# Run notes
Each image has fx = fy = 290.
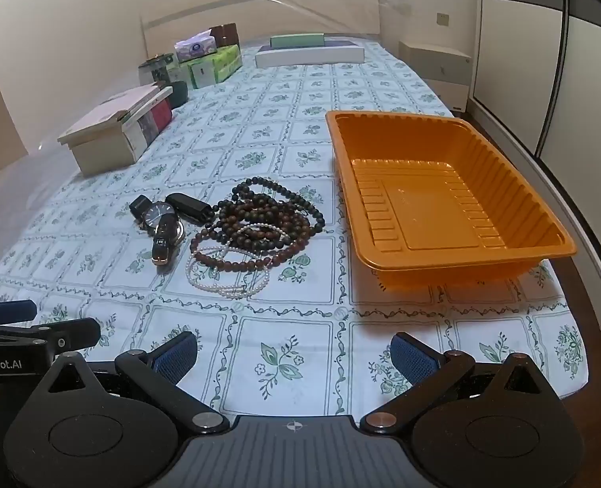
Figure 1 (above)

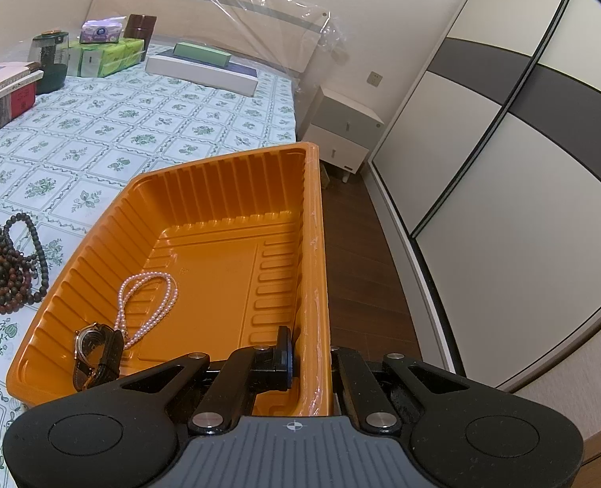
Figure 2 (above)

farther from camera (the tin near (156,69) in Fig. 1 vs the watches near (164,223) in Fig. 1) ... The tin
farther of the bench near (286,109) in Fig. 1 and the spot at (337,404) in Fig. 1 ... The bench near (286,109) in Fig. 1
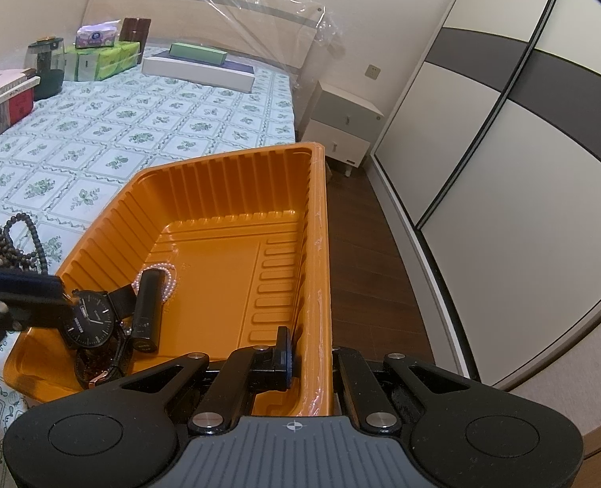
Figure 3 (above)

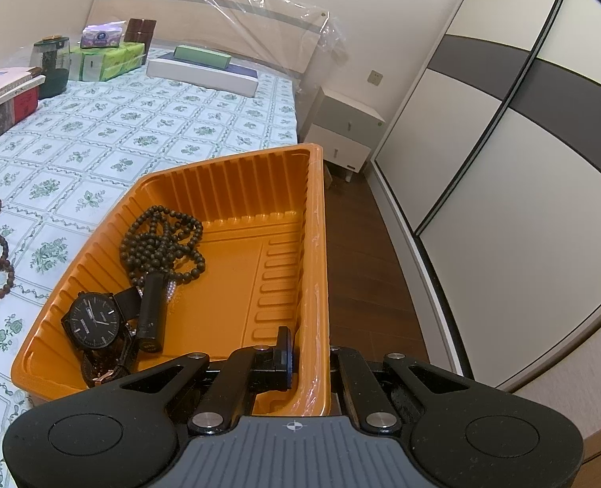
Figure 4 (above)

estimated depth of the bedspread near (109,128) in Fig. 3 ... 43.1 cm
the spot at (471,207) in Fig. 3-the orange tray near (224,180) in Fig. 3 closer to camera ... The orange tray near (224,180) in Fig. 3
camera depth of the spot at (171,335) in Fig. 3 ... 19.2 cm
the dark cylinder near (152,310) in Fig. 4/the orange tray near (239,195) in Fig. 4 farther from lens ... The orange tray
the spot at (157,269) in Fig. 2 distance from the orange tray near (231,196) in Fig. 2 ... 10.5 cm
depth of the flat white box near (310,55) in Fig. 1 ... 81.8 cm
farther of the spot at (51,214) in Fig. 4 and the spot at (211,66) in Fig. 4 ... The spot at (211,66) in Fig. 4
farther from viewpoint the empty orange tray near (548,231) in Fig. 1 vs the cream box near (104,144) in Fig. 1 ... The cream box
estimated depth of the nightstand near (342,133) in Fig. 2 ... 163.7 cm
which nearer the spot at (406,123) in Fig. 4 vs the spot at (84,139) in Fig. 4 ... The spot at (84,139) in Fig. 4
